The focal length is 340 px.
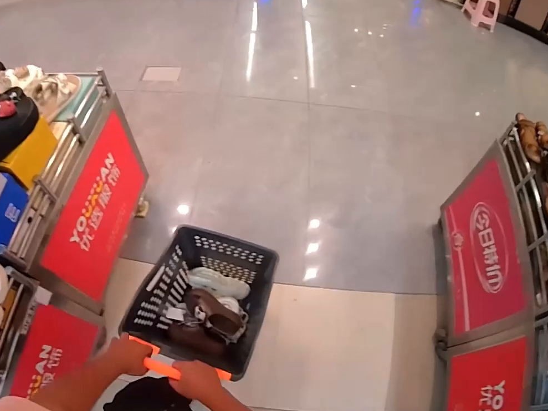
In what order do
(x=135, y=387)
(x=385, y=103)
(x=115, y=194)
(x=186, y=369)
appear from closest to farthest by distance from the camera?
1. (x=186, y=369)
2. (x=135, y=387)
3. (x=115, y=194)
4. (x=385, y=103)

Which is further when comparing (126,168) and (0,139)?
(126,168)

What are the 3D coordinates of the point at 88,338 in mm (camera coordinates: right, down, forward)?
(-724, 569, 1174)

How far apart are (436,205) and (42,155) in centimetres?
202.9

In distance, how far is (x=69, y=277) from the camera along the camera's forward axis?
102.3cm

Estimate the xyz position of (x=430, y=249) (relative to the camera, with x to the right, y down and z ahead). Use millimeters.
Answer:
(930, 262, 1838)

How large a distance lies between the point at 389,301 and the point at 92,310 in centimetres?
142.2

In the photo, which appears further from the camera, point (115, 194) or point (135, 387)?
point (115, 194)

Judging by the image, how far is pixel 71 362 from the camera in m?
1.05

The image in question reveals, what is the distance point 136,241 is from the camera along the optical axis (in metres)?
1.65

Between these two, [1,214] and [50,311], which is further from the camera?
[50,311]

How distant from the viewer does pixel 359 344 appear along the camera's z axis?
1.51 meters

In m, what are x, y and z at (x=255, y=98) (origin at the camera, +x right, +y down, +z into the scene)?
(-0.107, -0.695, 2.165)

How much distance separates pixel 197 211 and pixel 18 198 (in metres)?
1.12

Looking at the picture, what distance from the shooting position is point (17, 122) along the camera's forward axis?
0.69 m

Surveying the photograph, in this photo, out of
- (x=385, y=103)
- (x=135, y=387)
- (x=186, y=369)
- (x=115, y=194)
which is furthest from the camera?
(x=385, y=103)

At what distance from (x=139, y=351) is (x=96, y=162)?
0.76 m

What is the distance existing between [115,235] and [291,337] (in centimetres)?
90.6

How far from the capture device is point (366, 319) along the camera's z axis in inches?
62.31

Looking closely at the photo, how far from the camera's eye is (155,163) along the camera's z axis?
1.90m

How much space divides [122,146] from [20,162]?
574 millimetres

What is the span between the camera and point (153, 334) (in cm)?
122.9

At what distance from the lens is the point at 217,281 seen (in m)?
1.43
